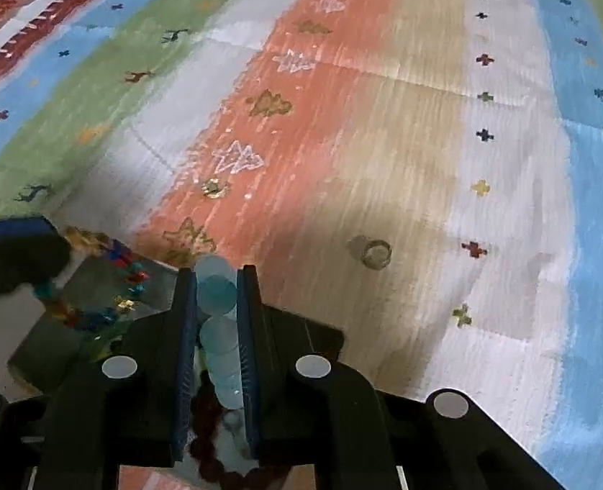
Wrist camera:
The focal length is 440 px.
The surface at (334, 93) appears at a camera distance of 38.6 cm.
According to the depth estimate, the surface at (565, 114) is 37.0 cm from the camera.
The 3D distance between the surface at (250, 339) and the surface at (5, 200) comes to 32.5 cm.
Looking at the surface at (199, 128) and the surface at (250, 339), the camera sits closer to the surface at (250, 339).
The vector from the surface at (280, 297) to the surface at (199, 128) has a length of 17.0 cm.
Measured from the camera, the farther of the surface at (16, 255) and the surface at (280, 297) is the surface at (280, 297).
